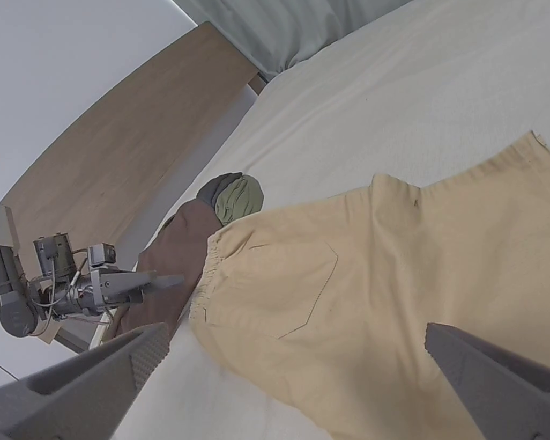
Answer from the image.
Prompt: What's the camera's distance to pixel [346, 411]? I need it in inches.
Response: About 6 inches.

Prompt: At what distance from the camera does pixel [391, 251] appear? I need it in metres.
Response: About 0.22 metres.

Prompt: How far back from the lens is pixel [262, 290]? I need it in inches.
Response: About 13 inches.

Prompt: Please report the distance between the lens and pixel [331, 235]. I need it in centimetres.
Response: About 31 centimetres.

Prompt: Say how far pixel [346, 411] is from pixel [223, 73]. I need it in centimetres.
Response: About 137 centimetres.

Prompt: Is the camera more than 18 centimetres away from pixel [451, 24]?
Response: Yes.

